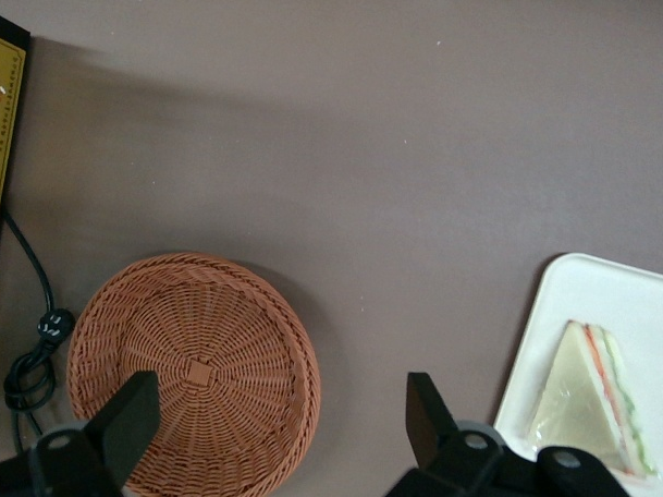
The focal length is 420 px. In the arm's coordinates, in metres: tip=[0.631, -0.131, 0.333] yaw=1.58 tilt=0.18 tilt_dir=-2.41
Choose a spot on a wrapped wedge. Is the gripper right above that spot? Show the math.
Wrapped wedge: at (599, 398)
Spot straight below the gripper: (339, 277)
Gap right in the image ≈ 0.260 m
Gap up in the image ≈ -0.113 m
Image right, in the arm's axes = (cos(yaw), sin(yaw)) = (cos(1.58), sin(1.58)) = (-0.009, 1.000)
Image up, in the arm's axes = (-sin(yaw), cos(yaw)) = (-1.000, -0.009)
Move = gap right · image right + gap up · image up = 0.260 · (-0.009, 1.000) + (-0.113) · (-1.000, -0.009) = (0.111, 0.261) m
Target = tip + move = (0.631, -0.131) + (0.111, 0.261) = (0.742, 0.130) m
Length of the move = √(0.111² + 0.261²) = 0.284 m
Lined up (within 0.02 m)? 0.284 ≥ 0.02, so no
